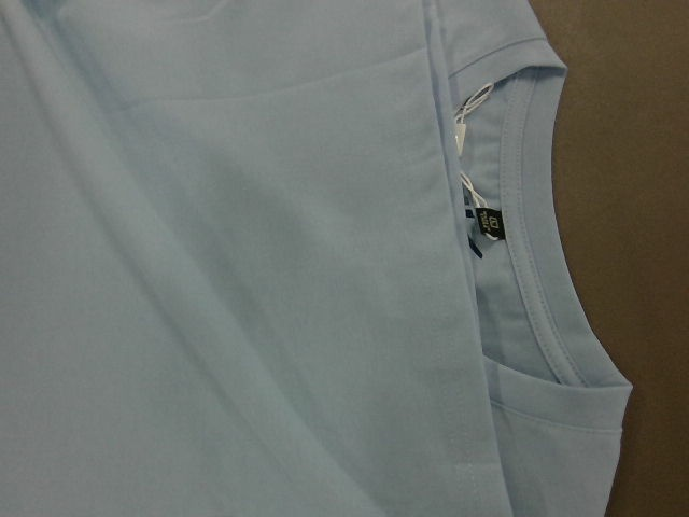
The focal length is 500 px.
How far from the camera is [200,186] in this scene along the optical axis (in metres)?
0.29

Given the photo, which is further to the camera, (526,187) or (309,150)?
(309,150)

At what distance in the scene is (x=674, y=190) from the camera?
0.24 metres

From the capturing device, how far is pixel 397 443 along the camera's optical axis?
233 mm

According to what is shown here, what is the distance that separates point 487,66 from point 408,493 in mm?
223

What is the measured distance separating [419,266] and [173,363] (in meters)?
0.14

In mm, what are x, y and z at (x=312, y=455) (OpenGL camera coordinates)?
(-16, -95, -239)

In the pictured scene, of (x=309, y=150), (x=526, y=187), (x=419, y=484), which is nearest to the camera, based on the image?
(x=419, y=484)

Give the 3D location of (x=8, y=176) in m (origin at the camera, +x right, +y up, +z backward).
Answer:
(-0.215, 0.051, -0.315)

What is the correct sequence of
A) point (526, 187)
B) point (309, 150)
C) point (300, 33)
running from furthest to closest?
point (300, 33)
point (309, 150)
point (526, 187)

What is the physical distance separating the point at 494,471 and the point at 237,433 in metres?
0.12

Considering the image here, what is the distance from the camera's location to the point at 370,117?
278 millimetres

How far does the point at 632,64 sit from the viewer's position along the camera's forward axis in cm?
25.7

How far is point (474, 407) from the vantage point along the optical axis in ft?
0.76

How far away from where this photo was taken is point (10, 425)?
27.3cm

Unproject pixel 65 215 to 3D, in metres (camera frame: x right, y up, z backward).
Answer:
(-0.169, 0.025, -0.300)

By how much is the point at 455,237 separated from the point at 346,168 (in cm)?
7.1

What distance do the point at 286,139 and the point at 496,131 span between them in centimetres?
11.5

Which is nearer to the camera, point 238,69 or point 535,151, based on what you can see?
point 535,151

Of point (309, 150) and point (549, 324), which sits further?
point (309, 150)

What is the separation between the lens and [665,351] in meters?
0.22

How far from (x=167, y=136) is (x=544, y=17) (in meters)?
0.23

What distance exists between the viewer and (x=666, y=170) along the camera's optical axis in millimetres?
241
